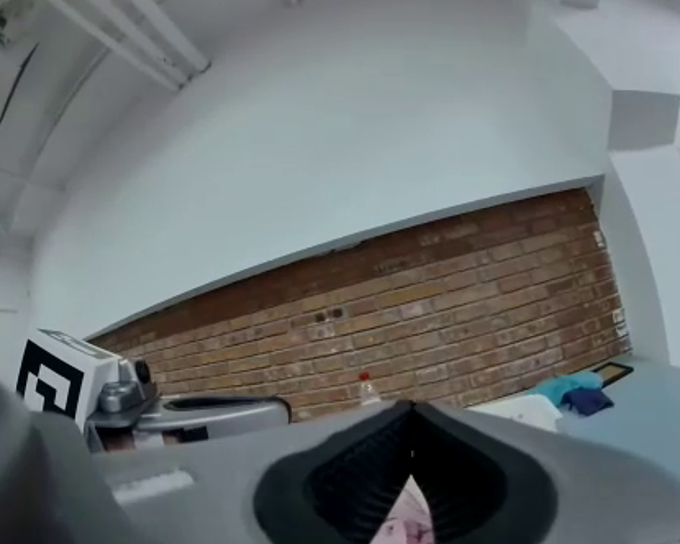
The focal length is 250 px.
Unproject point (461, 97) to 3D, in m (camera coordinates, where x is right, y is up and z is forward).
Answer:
(0.408, 0.658, 0.731)

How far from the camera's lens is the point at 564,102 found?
0.574 m

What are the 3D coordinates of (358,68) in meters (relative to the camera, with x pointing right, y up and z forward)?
(0.028, 0.864, 0.897)

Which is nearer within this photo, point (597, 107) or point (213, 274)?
point (597, 107)

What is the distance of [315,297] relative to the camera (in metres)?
0.970

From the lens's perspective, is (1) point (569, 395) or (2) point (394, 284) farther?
(2) point (394, 284)

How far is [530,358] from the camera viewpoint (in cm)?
66.3

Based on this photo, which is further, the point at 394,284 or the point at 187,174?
the point at 187,174

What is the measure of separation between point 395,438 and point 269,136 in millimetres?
1137

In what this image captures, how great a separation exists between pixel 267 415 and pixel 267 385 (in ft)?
3.112

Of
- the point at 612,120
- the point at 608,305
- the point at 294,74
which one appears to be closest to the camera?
the point at 612,120

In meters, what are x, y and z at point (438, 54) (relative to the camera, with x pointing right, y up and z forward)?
(0.347, 0.917, 0.786)

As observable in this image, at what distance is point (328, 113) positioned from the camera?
0.902 meters

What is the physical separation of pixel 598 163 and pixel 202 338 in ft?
5.933

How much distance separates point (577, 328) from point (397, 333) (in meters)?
0.675

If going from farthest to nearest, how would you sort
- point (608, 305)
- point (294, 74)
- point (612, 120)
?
point (294, 74) → point (608, 305) → point (612, 120)

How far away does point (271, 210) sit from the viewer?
3.023ft

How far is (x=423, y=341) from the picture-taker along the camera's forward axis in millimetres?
807

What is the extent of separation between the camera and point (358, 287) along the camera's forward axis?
0.915 m

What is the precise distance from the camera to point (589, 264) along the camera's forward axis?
61.4 cm

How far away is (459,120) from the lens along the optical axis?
2.372ft

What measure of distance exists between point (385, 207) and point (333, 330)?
19.07 inches

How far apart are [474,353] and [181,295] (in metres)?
1.219
